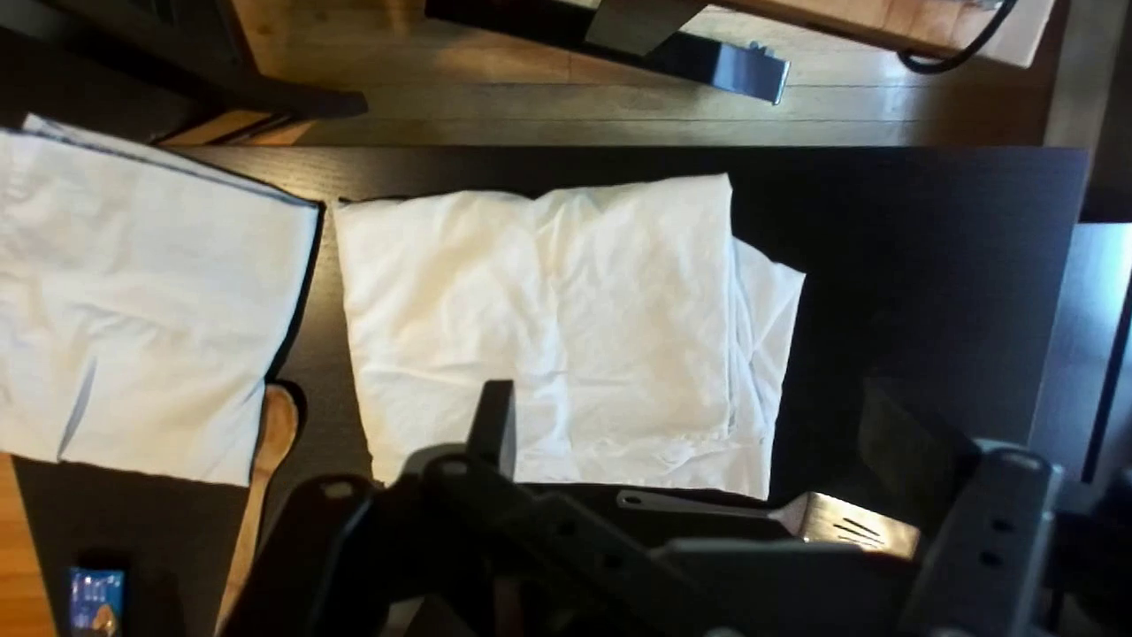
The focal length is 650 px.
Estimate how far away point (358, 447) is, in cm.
58.4
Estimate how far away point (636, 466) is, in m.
0.591
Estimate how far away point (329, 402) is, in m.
0.573
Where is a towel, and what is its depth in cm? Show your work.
Pixel: (548, 328)
Opposite edges: (351, 362), (792, 333)
Size in pixels = √((792 - 351)² + (362 - 333)²) = 442 px
Physical size ≈ 38.7 cm
Distance = focal length × physical size / size in pixels = 650 × 38.7 / 442 = 56.9 cm
